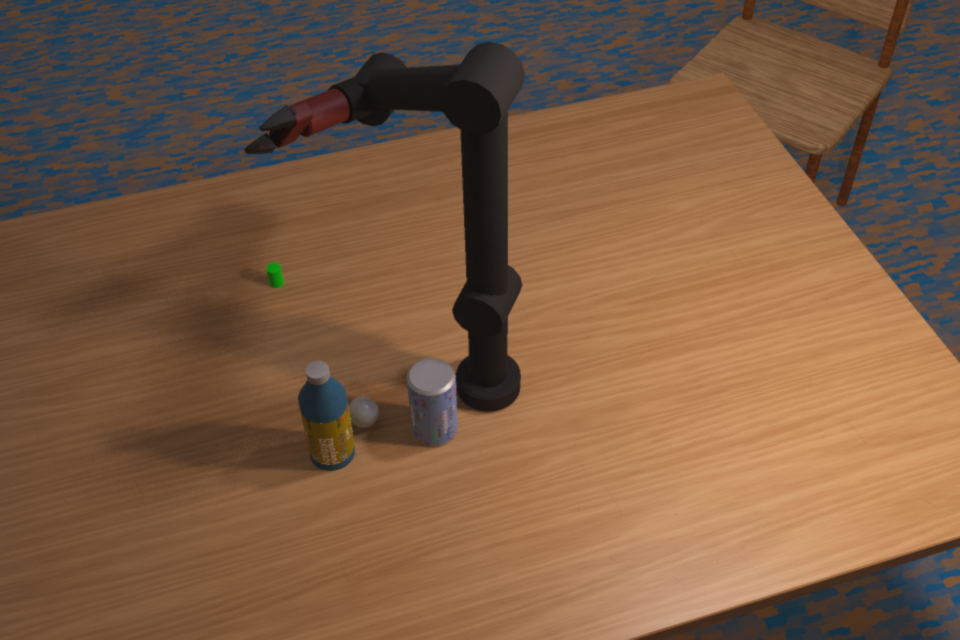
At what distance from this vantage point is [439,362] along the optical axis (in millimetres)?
1500

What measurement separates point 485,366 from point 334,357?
260mm

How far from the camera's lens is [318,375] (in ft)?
4.624

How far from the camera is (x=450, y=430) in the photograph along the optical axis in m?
1.540

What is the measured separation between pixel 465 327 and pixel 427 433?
0.164 m

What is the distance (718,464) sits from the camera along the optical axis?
152.8 cm

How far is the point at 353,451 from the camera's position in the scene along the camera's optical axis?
5.040 feet

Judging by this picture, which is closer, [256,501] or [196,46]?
[256,501]

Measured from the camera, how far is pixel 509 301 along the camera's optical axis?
4.799 ft

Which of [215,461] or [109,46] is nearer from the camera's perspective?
[215,461]

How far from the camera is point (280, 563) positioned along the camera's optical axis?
1430 millimetres

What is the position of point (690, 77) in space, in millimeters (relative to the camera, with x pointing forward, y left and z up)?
(2738, -525, 605)

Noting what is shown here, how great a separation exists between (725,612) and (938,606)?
1102 mm

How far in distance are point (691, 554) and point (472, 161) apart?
587 mm

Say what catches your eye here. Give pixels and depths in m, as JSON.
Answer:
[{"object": "ball", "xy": [363, 412], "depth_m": 1.548}, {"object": "cylinder", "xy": [275, 275], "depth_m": 1.751}]

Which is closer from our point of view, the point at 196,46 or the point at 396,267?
the point at 396,267

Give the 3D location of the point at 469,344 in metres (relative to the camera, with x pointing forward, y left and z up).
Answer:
(1.542, 0.015, -0.034)

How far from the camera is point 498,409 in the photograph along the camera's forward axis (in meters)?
1.590
